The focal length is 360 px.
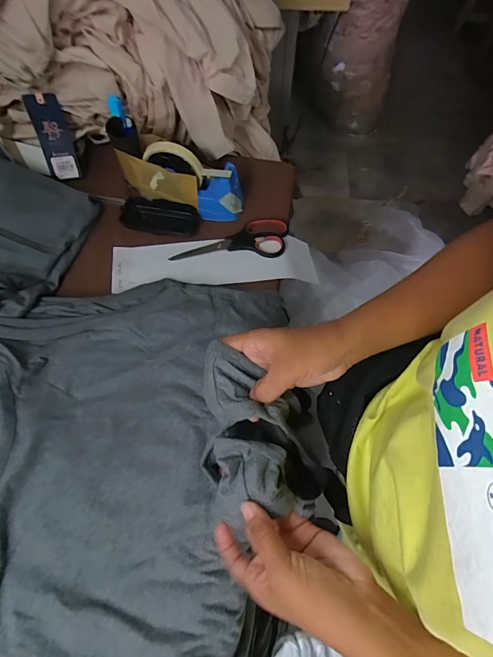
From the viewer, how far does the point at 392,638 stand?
236 millimetres

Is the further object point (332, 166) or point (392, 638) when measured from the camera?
point (332, 166)

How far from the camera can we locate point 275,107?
157.4cm

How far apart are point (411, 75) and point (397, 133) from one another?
225 millimetres

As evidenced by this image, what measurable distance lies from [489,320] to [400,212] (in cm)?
109.7

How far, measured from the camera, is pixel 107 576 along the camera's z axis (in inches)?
14.84

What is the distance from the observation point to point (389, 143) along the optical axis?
173.3cm

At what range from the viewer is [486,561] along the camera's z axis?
0.17m

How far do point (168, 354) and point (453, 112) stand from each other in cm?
191.4

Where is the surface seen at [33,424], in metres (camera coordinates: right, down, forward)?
(-0.249, 0.112, 0.423)

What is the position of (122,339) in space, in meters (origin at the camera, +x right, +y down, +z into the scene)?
(-0.164, 0.014, 0.479)

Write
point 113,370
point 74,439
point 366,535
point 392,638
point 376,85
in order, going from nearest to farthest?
1. point 392,638
2. point 366,535
3. point 74,439
4. point 113,370
5. point 376,85

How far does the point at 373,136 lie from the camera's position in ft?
5.60

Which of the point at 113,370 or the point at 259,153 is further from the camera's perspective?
the point at 259,153

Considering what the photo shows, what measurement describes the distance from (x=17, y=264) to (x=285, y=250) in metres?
0.39

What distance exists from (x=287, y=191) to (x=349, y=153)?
1.28 m

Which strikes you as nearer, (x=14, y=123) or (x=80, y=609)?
(x=80, y=609)

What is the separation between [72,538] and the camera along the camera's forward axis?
387 mm

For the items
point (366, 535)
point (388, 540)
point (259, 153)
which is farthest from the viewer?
point (259, 153)

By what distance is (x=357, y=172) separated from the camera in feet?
5.42

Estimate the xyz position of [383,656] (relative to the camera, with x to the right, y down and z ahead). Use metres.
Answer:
(0.087, 0.208, 0.230)

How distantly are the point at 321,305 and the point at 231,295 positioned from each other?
0.986 ft

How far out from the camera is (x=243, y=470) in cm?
31.5
